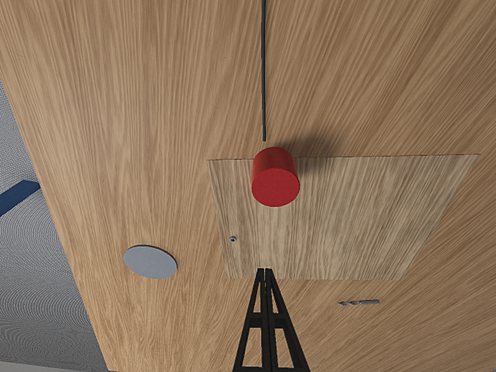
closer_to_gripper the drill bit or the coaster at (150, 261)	coaster
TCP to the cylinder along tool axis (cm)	12
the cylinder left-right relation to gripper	right
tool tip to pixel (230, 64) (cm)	20
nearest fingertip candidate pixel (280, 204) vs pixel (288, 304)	pixel (280, 204)
